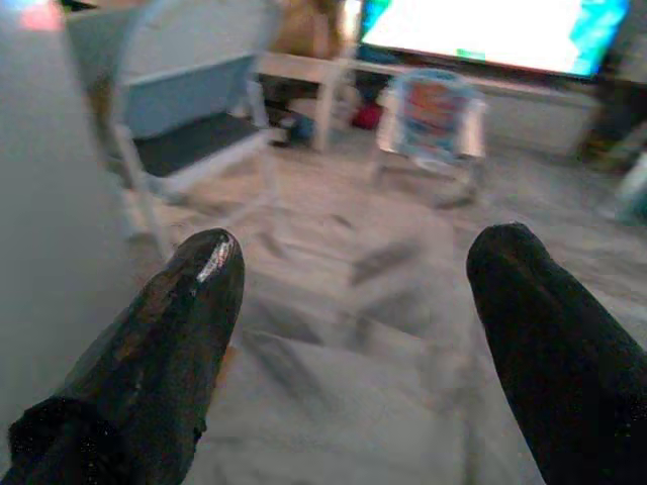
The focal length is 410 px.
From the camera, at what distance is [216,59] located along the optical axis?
35.14 inches

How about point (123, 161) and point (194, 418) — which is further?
point (123, 161)

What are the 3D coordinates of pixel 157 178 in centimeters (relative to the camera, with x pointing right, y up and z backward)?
(-34.9, 12.4, -85.8)

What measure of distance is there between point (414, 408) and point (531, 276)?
0.921 metres

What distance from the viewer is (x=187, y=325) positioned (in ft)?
0.224

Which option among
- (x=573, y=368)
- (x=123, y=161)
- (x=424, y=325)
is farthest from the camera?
(x=424, y=325)

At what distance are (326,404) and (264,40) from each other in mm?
867

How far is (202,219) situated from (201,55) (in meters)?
0.668

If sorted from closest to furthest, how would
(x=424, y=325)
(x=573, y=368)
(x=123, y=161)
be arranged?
(x=573, y=368) → (x=123, y=161) → (x=424, y=325)

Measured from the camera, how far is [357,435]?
859mm

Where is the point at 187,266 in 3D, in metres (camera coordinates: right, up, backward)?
(-0.027, -0.006, -0.082)

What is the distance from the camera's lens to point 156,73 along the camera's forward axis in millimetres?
781

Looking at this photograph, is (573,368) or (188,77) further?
(188,77)

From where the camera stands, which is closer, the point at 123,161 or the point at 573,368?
the point at 573,368

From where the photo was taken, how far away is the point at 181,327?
0.067m

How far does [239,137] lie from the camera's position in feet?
3.413

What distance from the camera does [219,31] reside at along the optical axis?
2.761 feet

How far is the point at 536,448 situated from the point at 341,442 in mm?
865

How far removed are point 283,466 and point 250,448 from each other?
0.252 feet

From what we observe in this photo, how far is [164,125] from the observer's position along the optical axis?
0.957m

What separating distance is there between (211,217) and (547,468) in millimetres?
1422

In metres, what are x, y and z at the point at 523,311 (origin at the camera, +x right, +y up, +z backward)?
(0.038, -0.014, -0.078)

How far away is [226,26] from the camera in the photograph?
33.34 inches
